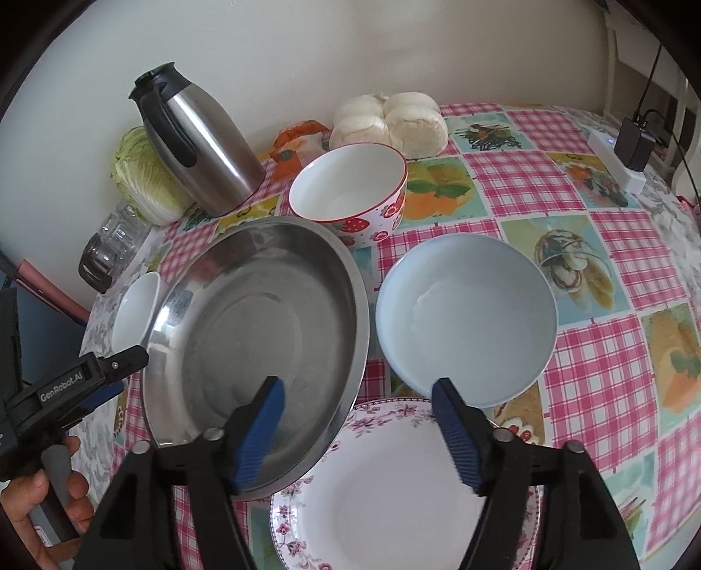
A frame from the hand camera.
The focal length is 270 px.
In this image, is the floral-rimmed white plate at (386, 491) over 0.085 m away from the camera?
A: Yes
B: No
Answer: A
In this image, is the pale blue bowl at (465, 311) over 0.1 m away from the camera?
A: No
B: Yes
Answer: B
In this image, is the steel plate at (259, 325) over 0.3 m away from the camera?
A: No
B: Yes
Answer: A
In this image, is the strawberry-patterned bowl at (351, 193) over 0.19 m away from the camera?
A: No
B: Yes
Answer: B
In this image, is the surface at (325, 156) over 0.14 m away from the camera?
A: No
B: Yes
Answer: B
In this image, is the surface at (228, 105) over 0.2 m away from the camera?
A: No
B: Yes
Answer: B
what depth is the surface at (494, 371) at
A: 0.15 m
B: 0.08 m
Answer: A
